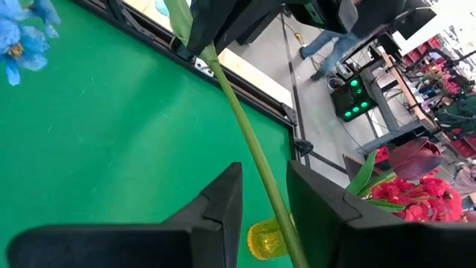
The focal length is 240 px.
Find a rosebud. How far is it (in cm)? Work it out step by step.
Position in the image: (416, 158)
Endpoints: (405, 143), (425, 174)
Span in pixels = sqrt((425 - 405)**2 + (174 - 143)**2) = 37 px
True span ~ 3.4 cm
Distance from the camera = focal length * true span / span in pixels = 240 * 3.4 / 37 = 22.1 cm
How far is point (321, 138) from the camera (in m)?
2.646
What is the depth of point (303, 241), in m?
0.084
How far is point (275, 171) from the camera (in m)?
0.579
